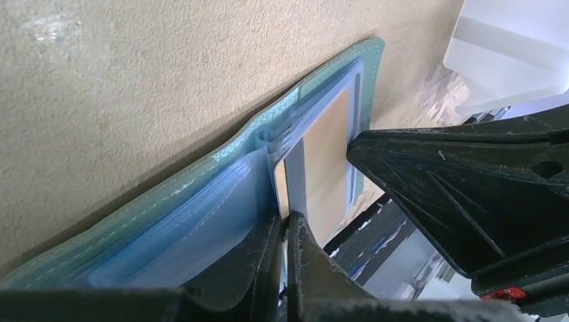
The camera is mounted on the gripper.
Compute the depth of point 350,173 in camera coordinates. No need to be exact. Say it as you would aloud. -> two hundred five millimetres
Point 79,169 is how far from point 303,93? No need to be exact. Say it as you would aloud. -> seventy-nine millimetres
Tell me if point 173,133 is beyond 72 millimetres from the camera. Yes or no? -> yes
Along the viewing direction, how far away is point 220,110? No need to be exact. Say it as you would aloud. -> one hundred sixteen millimetres
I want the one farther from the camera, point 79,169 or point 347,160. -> point 347,160
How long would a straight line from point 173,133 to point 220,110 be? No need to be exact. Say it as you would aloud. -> seventeen millimetres
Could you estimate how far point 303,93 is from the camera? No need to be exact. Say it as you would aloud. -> one hundred forty millimetres
